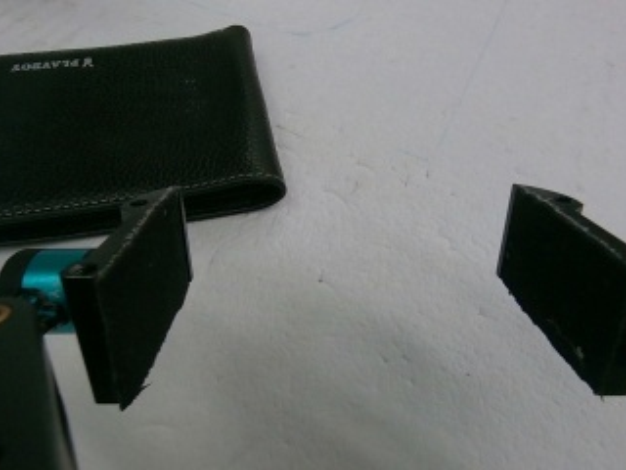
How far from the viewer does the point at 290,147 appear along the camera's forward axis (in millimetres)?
174

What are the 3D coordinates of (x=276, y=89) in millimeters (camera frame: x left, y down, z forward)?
(17, -67, 195)

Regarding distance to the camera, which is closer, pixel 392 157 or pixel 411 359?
pixel 411 359

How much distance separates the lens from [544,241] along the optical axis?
0.089 metres

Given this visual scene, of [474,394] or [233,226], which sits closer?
[474,394]

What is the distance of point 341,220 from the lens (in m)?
0.155

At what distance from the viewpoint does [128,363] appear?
0.074 meters

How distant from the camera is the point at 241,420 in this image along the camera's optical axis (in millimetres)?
114

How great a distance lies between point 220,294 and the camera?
0.135 meters

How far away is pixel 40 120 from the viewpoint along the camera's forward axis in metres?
0.157

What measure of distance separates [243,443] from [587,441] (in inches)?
3.67

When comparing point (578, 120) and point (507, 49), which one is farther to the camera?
point (507, 49)

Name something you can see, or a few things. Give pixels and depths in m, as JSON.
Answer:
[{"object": "black leather wallet", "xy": [106, 134], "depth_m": 0.154}]

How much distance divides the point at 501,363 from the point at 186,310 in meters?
0.097

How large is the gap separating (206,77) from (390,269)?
0.354 ft

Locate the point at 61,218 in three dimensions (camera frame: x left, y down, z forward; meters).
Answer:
(0.083, -0.005, 0.140)

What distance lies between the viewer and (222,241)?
0.482 ft

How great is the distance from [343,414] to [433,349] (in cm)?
3.4
